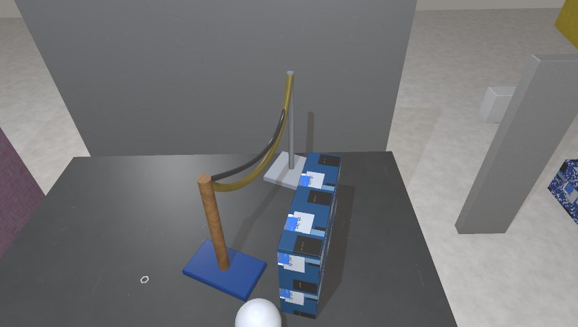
how far away is pixel column 120, row 252 from the camera in this shot
Tell me briefly. Answer: Approximately 0.643 m.
Out of pixel column 505, row 118 and the box @ column 308, row 235, which is closer in? Tell me briefly. Answer: Should be the box @ column 308, row 235.
What distance is pixel column 107, row 195 from the camera at? Tell me briefly. Answer: It's about 0.755 m away.
Pixel column 107, row 195 to the box @ column 308, row 235, how far? Tell me briefly. Answer: It comes to 0.509 m.
what is distance between pixel column 382, row 275 and pixel column 410, row 135
Tell me briefly. Answer: I get 2.034 m.
Which one's further back, pixel column 410, row 135 or pixel column 382, row 275? Tell me briefly. Answer: I'd go with pixel column 410, row 135.
What's the 3D distance pixel column 292, row 126 to pixel column 283, row 164? Tell me briefly. Answer: I get 0.120 m.
So how far is pixel column 505, row 118 from pixel column 120, row 252? Tell me briefly. Answer: It comes to 1.433 m.
